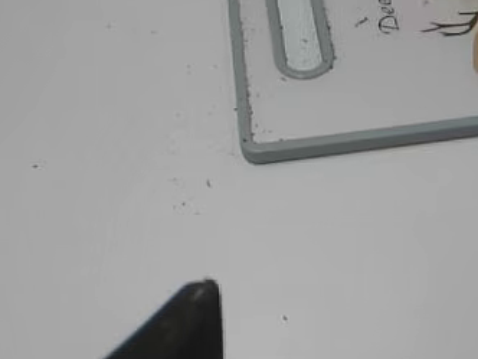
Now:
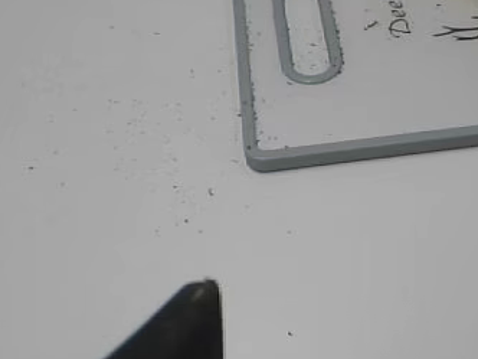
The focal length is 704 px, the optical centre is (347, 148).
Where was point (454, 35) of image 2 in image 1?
[441, 31]
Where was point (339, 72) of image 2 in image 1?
[330, 68]
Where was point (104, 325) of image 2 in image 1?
[108, 311]
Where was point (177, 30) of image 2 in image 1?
[173, 28]
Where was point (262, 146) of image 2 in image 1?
[258, 139]
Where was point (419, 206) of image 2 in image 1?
[409, 196]
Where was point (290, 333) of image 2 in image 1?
[286, 318]
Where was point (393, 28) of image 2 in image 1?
[383, 24]
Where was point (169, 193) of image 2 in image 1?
[168, 186]
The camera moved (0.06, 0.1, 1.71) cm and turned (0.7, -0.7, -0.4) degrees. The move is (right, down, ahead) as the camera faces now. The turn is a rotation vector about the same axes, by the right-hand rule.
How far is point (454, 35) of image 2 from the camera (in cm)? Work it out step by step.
In image 1: (441, 31)
Lens distortion: small
Without the rotation = (441, 31) rotated by (-0.7, 0.7, 0.4) degrees = (450, 40)
Parallax in y = 40 - 35 = 5 px, too small to triangulate
Depth ~ 46.9 cm
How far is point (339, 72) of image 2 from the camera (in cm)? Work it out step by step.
In image 1: (330, 68)
Lens distortion: small
Without the rotation = (330, 68) rotated by (-0.7, 0.7, 0.4) degrees = (339, 77)
Parallax in y = 77 - 72 = 5 px, too small to triangulate
Depth ~ 45.2 cm
